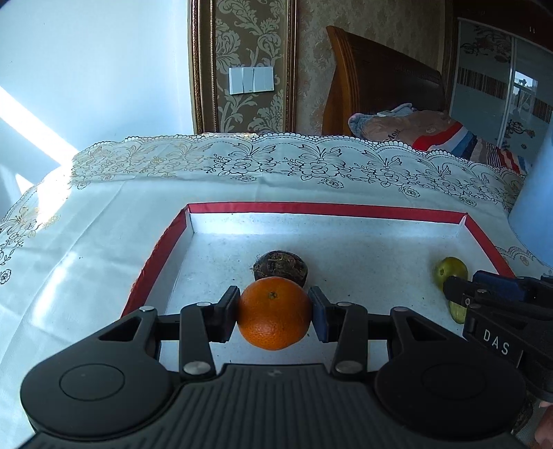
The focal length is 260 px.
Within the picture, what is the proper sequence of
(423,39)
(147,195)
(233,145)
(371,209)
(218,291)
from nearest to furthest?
(218,291), (371,209), (147,195), (233,145), (423,39)

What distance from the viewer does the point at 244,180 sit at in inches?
13.85

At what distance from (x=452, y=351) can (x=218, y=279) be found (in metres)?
0.182

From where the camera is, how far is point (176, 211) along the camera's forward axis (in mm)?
289

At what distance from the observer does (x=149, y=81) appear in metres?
0.585

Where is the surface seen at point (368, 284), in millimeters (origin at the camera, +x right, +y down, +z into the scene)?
(81, 46, 207)

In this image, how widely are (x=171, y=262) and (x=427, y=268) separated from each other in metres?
0.237

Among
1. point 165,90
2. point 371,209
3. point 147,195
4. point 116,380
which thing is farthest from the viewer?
point 165,90

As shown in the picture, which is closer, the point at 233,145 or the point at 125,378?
the point at 125,378

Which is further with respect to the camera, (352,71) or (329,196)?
(352,71)

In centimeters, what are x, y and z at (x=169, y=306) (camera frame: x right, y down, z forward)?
(-8.1, 5.9, 18.5)

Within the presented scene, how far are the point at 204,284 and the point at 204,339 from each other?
0.444 ft

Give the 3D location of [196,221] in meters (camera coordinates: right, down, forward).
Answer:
(-0.076, -0.009, 0.249)

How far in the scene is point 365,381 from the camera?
5.6 centimetres

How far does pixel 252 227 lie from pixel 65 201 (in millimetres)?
317

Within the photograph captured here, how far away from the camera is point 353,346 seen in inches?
2.76

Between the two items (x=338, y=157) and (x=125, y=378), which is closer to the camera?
(x=125, y=378)

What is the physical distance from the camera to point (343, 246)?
9.57 inches

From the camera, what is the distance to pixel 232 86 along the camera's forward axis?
714mm

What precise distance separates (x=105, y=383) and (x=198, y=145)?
475 millimetres

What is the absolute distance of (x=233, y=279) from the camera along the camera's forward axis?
211 millimetres

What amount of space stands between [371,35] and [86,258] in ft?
5.059

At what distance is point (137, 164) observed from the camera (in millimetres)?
404
